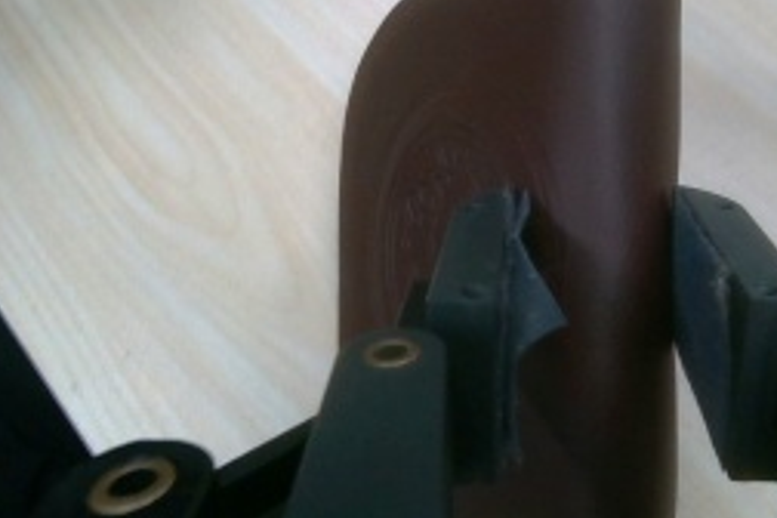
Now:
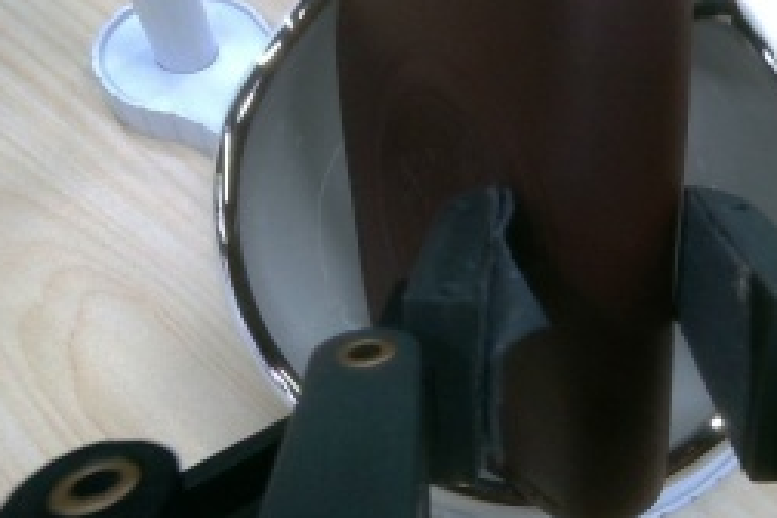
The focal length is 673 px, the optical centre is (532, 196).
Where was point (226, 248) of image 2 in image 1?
out of view
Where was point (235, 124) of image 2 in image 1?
out of view
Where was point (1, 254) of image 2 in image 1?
out of view
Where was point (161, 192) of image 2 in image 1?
out of view
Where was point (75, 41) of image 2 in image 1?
out of view
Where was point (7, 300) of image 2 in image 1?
out of view
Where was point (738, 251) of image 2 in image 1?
on the gripper
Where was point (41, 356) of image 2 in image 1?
out of view
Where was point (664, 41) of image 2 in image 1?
on the gripper
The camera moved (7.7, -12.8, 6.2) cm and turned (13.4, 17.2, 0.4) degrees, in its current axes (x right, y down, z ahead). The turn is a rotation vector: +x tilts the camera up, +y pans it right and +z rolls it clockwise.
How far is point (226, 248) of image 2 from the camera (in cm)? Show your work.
In image 1: out of view, so can't triangulate
Estimated depth ≈ 12.6 cm
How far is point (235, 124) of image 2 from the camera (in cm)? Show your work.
In image 1: out of view, so can't triangulate
Estimated depth ≈ 13.2 cm
